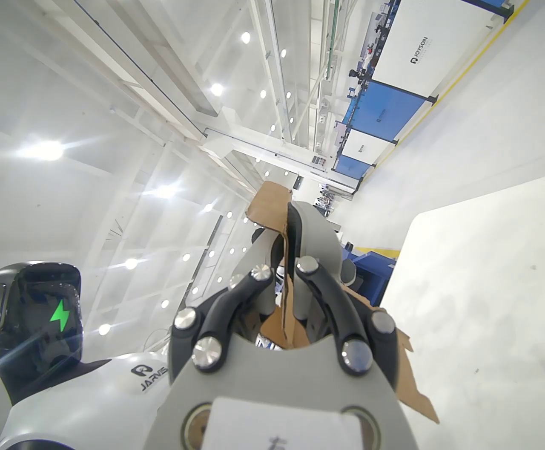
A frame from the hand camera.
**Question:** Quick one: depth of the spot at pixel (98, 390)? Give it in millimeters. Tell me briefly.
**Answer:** Estimated at 276 mm.

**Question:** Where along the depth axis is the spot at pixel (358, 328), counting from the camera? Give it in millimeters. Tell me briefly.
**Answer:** The spot at pixel (358, 328) sits about 66 mm away.

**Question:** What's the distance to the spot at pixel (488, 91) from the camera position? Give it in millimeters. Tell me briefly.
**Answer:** Estimated at 1852 mm.

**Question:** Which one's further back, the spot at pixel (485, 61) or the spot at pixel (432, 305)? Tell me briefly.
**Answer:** The spot at pixel (485, 61) is deeper.

